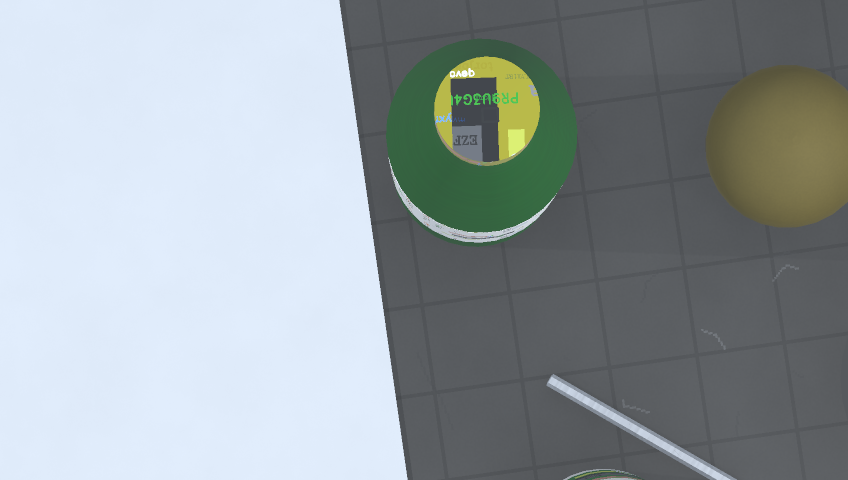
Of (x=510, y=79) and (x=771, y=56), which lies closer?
(x=510, y=79)

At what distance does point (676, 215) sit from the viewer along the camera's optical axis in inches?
43.96

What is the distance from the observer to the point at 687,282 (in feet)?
3.660

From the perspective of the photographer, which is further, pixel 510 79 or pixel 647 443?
pixel 647 443

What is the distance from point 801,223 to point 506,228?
0.436 ft

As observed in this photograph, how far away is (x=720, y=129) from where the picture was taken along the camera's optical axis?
1.076m

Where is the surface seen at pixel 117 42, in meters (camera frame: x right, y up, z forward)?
(-0.195, 0.126, 1.987)

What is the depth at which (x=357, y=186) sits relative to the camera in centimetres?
198.3

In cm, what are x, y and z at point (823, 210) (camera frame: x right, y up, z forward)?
(13.7, 1.0, 107.6)

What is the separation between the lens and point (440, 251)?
1116 millimetres

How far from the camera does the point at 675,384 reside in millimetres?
1114

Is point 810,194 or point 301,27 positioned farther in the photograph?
point 301,27

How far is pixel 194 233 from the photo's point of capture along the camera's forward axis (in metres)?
1.982

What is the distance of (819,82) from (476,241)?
0.130 meters

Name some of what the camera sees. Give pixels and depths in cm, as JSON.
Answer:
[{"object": "ball", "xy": [781, 146], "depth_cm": 106.1}]

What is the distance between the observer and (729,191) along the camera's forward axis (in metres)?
1.079

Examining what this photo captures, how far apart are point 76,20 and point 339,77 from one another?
0.171m

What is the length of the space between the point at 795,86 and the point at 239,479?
3.152 feet
